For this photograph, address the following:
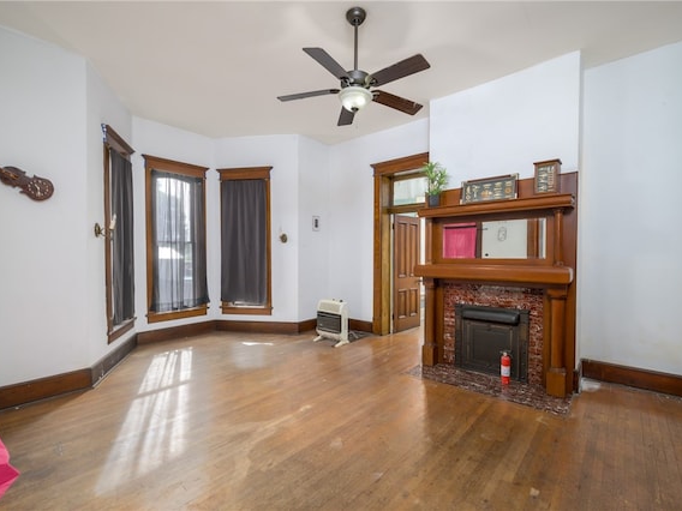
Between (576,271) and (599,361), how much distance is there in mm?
1112

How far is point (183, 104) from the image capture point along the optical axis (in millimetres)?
4410

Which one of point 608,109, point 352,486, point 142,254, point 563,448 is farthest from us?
point 142,254

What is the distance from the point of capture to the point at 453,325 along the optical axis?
386 cm

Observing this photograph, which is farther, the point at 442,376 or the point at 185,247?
the point at 185,247

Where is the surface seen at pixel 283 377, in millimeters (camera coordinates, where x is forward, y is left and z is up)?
(3617, 607, -1304)

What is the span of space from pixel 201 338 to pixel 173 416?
2570 mm

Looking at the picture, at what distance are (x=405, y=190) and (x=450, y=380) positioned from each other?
307 centimetres

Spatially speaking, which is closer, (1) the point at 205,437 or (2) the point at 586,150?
(1) the point at 205,437

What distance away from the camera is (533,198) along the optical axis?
3102mm

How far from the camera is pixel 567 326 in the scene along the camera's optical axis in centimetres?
309

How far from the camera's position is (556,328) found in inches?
120

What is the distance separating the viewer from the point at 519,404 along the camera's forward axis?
2.92m

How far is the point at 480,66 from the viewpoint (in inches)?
133

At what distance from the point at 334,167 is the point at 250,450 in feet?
15.5

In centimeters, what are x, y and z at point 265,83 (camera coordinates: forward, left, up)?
(383, 84, 195)

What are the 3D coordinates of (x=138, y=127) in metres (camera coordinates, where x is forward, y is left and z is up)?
(4.88, 2.88, 1.82)

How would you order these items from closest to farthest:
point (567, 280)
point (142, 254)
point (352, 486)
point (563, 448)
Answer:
point (352, 486) → point (563, 448) → point (567, 280) → point (142, 254)

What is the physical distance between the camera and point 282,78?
3706 millimetres

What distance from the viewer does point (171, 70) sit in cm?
359

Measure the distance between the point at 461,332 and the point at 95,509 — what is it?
3.35 m

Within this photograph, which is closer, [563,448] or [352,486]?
[352,486]

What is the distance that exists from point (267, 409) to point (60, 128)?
322 centimetres
